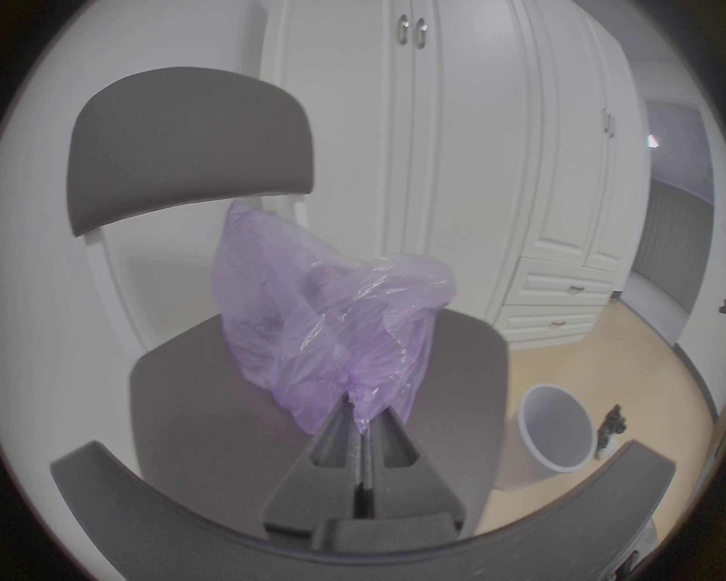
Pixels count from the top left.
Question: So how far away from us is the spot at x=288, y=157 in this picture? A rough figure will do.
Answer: about 27 cm

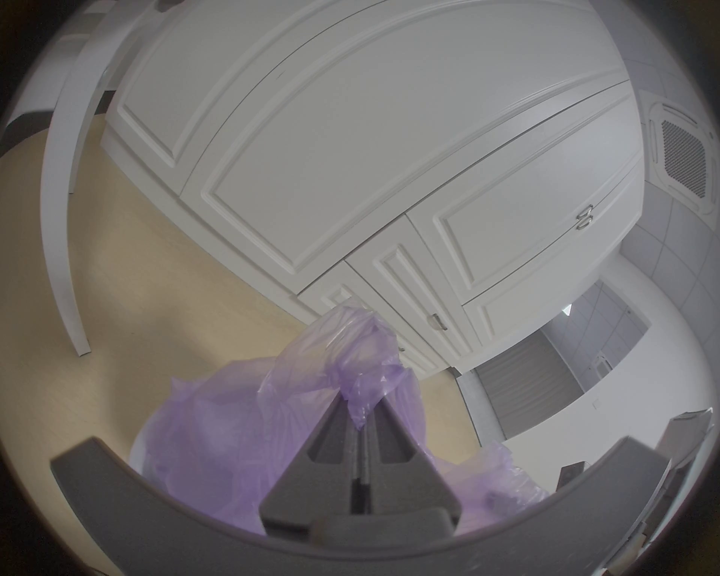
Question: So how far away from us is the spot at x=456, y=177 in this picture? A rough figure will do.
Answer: about 37 cm

